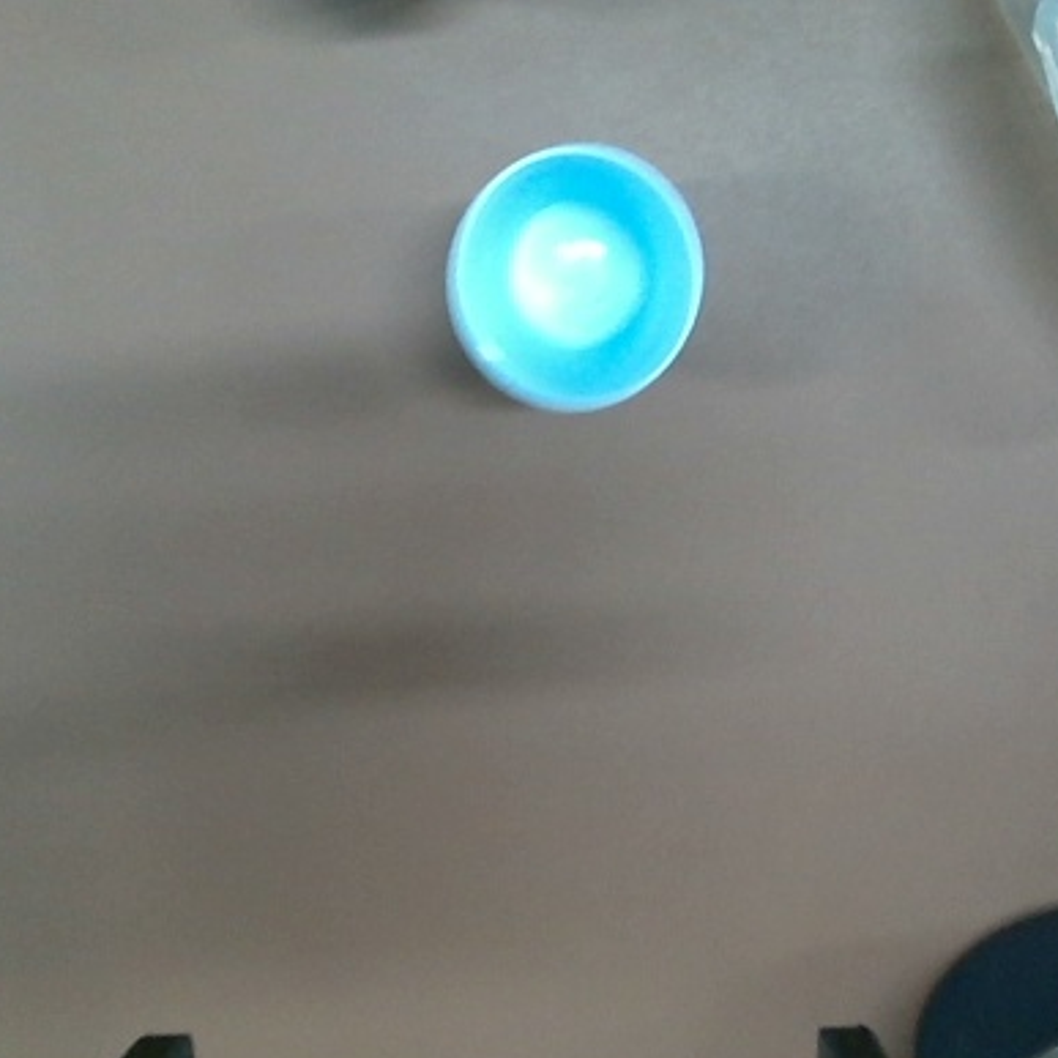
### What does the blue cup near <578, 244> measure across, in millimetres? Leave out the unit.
84

